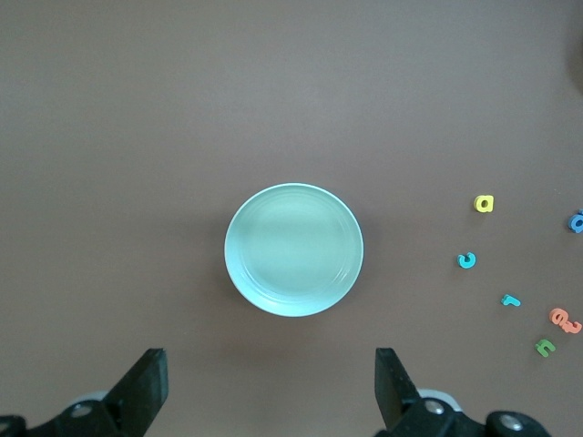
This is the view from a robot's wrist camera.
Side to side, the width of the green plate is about 0.20 meters.
